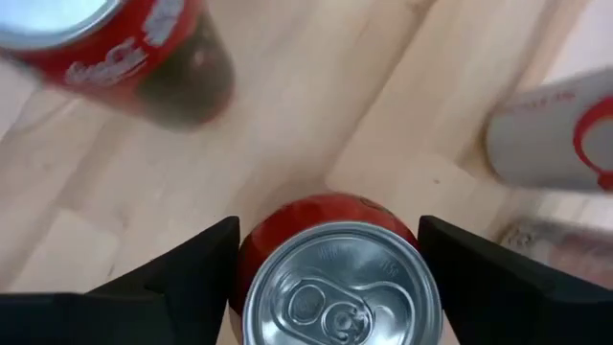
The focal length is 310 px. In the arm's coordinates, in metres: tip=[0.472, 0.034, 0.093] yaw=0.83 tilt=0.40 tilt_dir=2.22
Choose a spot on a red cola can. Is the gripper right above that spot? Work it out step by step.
Red cola can: at (330, 278)
Spot straight below the gripper: (333, 227)
Offset right in the image ≈ -0.005 m
Offset up in the image ≈ -0.010 m
Image right, in the arm's axes = (cos(yaw), sin(yaw)) = (cos(0.83), sin(0.83)) = (0.675, 0.738)
Image up, in the arm's axes = (-sin(yaw), cos(yaw)) = (-0.738, 0.675)
Move = offset right × image right + offset up × image up = -0.005 × (0.675, 0.738) + (-0.010) × (-0.738, 0.675) = (0.004, -0.010) m
New position = tip + move = (0.472, 0.034) + (0.004, -0.010) = (0.476, 0.024) m
Length of the move = √(0.004² + (-0.010)²) = 0.011 m
Lined up (within 0.02 m)? 0.011 < 0.02, so yes
